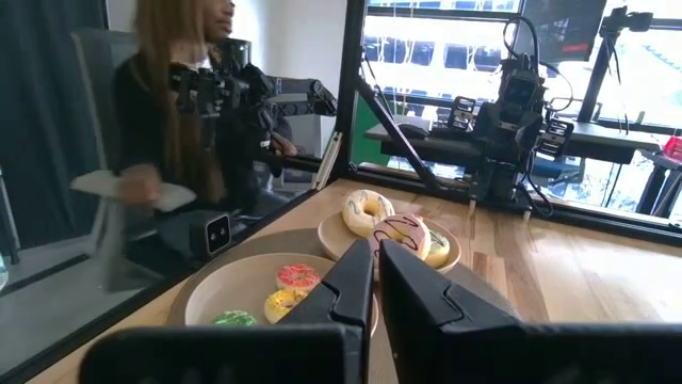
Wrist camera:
- Which is farther away in this picture, the spot at pixel (450, 45) or the spot at pixel (320, 178)? Tell me briefly.
- the spot at pixel (450, 45)
- Is the separation between the spot at pixel (400, 281) and the camera under 3.5cm?
- no
- Which object has the greater depth, the spot at pixel (298, 267) or the spot at pixel (633, 69)? Tell me briefly.
- Farther: the spot at pixel (633, 69)
- For the log: distance between the spot at pixel (326, 66) and the spot at pixel (320, 178), in centimeters? Tell me briefly.
- ~261.3cm
- Guess how far the spot at pixel (326, 66) is from the lens. In centimeters, please. Tell me briefly.
- Roughly 312.9cm.
- How far are the spot at pixel (450, 45) and the spot at pixel (400, 281) from each other, in centimeters? Tell me briefly.
- Roughly 361.5cm.
- Depth of the spot at pixel (380, 340) from the viewer, in centimeters? Answer in a sentence.
- It's 34.1cm away.
